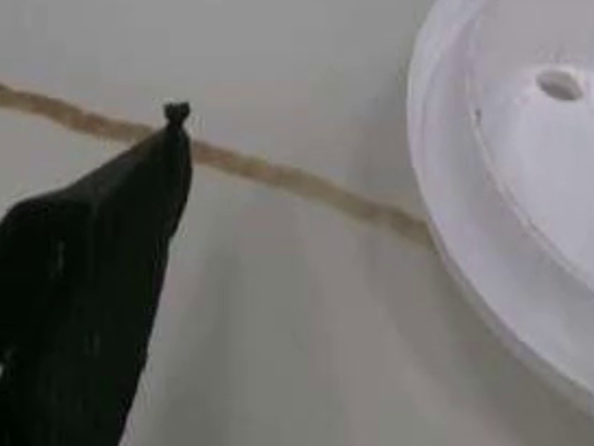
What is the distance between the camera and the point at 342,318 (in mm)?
128

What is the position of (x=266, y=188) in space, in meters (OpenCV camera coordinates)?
(-0.005, -0.005, 0.141)

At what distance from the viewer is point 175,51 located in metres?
0.16

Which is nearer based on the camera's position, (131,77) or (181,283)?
(181,283)

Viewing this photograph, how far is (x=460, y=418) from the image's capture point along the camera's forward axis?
0.12 m

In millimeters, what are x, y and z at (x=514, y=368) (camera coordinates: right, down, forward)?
(39, 20, 124)

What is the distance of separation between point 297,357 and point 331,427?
1.1 cm

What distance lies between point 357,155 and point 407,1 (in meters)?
0.04

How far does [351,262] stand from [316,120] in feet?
0.09

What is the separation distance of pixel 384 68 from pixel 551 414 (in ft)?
0.23

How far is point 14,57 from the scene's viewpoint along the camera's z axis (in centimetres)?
15.4

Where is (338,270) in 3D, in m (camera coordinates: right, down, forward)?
(0.008, 0.007, 0.132)

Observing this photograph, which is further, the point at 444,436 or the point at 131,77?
the point at 131,77

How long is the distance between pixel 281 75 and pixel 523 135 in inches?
2.16

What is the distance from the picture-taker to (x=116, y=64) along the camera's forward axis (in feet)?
0.51

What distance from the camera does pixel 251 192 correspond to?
14.0 cm

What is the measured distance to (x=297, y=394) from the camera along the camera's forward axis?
0.394 ft

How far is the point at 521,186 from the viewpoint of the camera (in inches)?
5.68

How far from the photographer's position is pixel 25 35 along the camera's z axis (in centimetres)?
15.7

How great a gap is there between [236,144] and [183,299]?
29 mm
